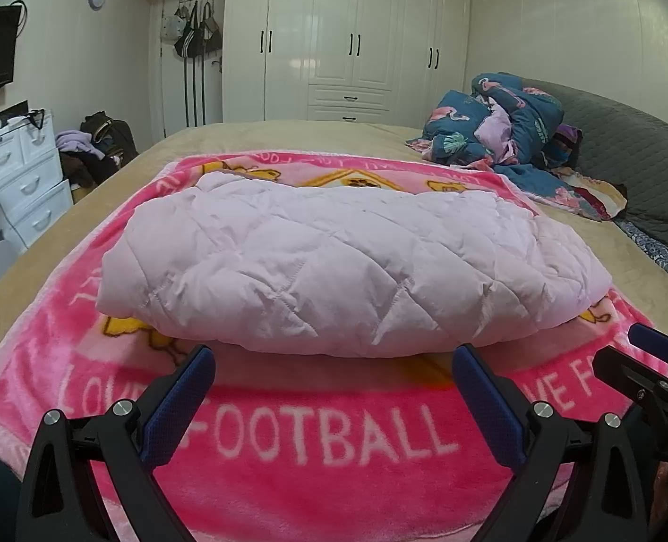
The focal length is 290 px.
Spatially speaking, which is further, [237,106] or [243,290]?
[237,106]

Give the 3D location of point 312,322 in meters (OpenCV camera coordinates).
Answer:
(-0.016, 0.039, 0.218)

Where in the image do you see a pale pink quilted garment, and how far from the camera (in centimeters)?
(342, 265), 23.0 centimeters

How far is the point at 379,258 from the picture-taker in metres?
0.239

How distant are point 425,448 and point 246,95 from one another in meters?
2.835

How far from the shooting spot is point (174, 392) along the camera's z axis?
77 millimetres

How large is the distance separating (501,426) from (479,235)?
10.30 inches

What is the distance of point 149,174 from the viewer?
0.721 m

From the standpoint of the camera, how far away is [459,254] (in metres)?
0.263

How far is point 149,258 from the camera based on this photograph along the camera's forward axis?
0.657 feet

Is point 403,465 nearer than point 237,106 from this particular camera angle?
Yes

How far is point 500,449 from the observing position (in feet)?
0.214

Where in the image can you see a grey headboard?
(639, 157)

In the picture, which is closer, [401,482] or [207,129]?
[401,482]

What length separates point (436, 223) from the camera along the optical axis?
0.294 m

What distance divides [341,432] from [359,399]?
0.036 m

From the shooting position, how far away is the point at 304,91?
91.17 inches

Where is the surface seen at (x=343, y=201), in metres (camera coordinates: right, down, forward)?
(0.011, -0.077, 0.315)

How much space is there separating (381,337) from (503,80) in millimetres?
1540
